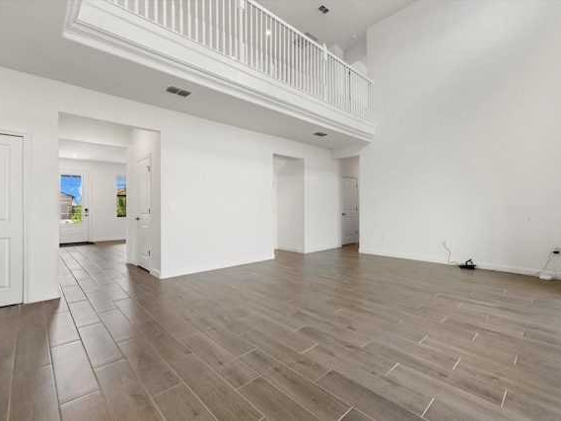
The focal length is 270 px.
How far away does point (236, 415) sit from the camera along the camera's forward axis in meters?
1.44

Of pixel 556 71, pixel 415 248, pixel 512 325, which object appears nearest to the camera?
pixel 512 325

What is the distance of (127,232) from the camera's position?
5669 mm

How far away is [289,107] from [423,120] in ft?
10.1

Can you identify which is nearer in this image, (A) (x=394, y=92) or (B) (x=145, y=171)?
(B) (x=145, y=171)

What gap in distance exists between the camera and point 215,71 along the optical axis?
11.0 feet

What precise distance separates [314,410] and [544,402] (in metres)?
1.33

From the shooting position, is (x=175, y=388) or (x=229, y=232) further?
(x=229, y=232)

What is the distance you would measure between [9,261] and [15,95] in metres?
1.95

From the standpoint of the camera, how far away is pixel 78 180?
940 centimetres

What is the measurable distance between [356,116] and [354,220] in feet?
12.1

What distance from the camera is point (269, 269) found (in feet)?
15.9

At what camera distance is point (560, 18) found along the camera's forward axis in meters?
3.97

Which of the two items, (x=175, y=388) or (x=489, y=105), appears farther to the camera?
(x=489, y=105)

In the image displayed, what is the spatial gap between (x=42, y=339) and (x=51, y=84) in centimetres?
297

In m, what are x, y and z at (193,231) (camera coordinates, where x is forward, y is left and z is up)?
(4.63, 1.49, -0.36)

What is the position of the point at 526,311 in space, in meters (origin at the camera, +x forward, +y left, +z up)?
(2.82, -2.68, -1.09)

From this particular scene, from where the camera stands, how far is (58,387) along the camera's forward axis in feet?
5.59

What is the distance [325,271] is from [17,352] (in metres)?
3.81

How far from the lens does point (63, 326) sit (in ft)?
8.56

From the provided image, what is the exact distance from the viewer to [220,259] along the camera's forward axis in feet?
16.3

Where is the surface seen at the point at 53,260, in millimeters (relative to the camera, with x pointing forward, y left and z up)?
(3419, 2848, -632)

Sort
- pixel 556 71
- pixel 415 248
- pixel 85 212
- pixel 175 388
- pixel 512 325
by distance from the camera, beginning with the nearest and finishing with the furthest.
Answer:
pixel 175 388, pixel 512 325, pixel 556 71, pixel 415 248, pixel 85 212
